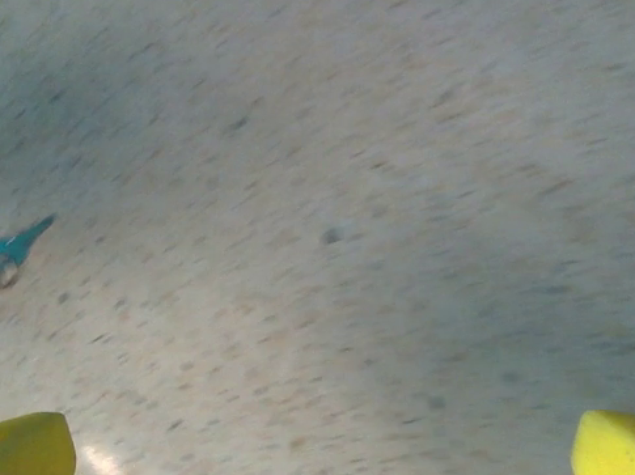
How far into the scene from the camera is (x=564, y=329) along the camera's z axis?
17.6cm

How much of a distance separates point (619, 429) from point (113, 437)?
0.580 ft

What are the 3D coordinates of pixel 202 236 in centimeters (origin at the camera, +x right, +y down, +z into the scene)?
(-4.7, 0.0, 21.0)

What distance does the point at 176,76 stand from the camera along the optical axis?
0.233 m

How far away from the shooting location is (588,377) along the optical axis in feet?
0.562

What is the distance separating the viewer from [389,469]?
0.174 meters

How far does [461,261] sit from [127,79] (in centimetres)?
17.0

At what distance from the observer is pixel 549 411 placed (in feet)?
0.560

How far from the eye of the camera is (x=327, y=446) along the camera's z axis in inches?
7.08

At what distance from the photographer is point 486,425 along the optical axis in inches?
6.80

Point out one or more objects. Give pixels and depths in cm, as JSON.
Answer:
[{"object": "key", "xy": [1, 261], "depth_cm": 22.3}]

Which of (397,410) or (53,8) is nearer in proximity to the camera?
(397,410)

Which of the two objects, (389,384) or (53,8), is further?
(53,8)

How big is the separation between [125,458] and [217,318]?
6.3cm

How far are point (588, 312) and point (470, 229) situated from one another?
0.049m

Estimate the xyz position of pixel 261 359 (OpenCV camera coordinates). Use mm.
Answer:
(-21, 46, 192)

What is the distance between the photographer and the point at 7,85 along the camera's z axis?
9.81 inches
